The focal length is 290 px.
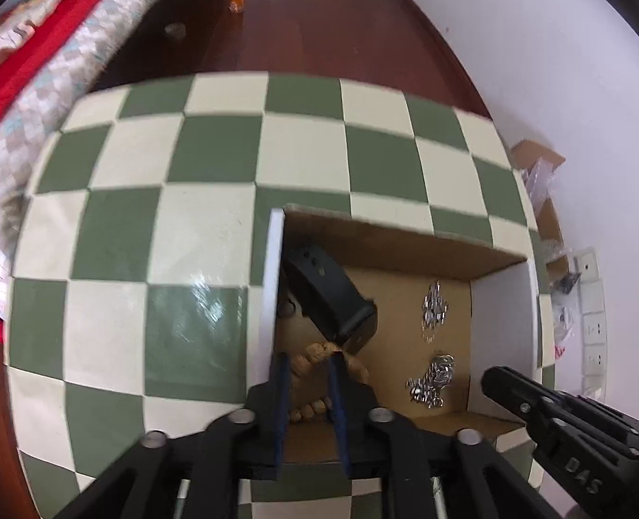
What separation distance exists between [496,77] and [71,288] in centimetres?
138.0

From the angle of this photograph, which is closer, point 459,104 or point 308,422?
point 308,422

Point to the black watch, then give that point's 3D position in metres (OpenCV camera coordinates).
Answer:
[332,295], at (0.007, 0.019, 0.152)

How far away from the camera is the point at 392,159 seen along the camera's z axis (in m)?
0.252

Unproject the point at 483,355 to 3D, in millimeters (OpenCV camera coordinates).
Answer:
(134, 75, 198)

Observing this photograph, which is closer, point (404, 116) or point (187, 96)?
point (187, 96)

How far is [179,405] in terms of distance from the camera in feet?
0.522

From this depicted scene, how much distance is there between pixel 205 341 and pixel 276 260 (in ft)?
0.300

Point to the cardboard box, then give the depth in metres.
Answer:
(398, 241), 0.164 metres

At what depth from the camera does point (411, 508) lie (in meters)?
0.039

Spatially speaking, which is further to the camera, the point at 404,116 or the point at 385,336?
the point at 404,116

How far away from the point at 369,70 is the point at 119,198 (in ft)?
3.579

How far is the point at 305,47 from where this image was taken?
92.0 centimetres

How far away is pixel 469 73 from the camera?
3.265 feet

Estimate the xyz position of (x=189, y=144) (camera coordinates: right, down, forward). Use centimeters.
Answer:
(-10.8, -10.0, 21.4)

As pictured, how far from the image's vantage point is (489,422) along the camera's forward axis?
0.157 m

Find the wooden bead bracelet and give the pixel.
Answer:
[316, 352]

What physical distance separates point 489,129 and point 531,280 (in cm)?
25.7

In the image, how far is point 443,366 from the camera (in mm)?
204

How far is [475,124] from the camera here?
30.7cm
